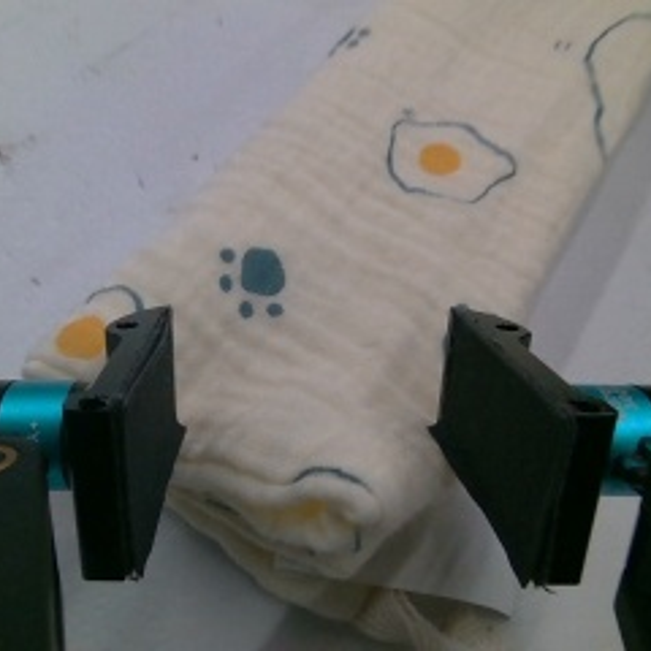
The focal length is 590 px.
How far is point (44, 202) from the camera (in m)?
0.150
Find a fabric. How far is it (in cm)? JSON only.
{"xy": [386, 212], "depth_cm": 13.2}
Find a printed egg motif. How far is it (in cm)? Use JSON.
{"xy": [448, 164], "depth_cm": 14.0}
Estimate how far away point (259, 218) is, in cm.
11.7
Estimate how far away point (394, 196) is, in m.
0.134
